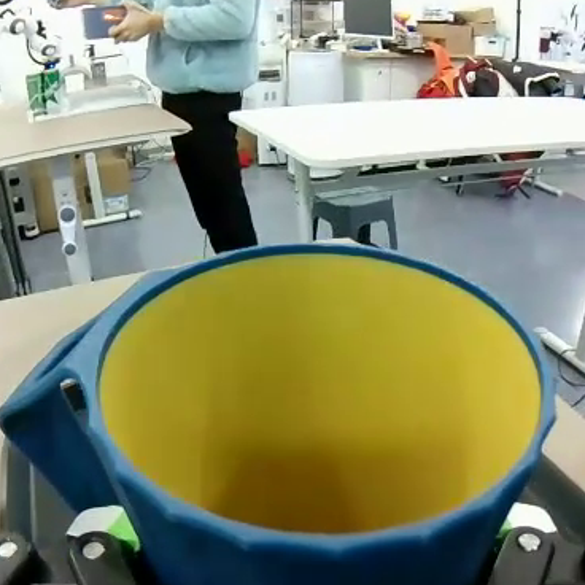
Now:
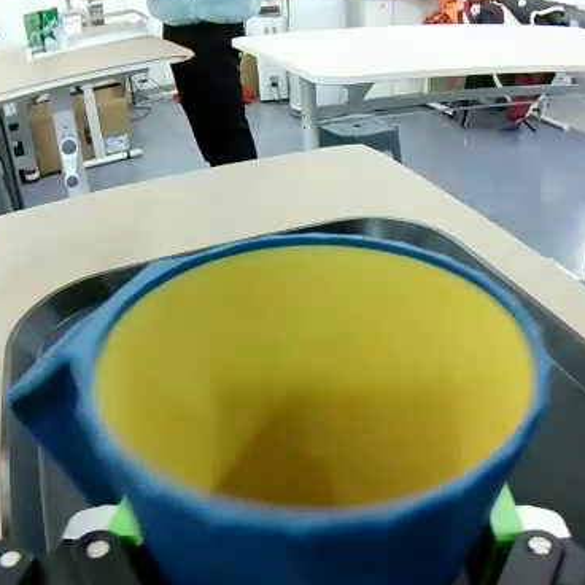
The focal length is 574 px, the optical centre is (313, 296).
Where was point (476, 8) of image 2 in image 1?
[471, 75]
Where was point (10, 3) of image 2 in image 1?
[14, 56]
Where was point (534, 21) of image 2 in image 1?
[529, 88]
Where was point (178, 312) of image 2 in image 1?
moved
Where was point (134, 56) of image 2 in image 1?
[133, 127]
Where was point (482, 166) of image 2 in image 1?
[476, 233]
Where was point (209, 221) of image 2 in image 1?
hidden
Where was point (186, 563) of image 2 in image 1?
on the gripper
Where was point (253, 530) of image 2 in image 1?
on the gripper
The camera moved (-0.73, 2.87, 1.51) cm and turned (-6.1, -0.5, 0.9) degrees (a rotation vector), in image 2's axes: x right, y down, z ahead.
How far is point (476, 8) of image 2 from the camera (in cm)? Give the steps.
Match in image 1: (471, 75)
Lens distortion: too large to triangulate
Estimated depth ~ 291.8 cm
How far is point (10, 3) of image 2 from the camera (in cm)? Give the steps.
Match in image 1: (14, 56)
Lens distortion: too large to triangulate
Estimated depth ~ 281.9 cm
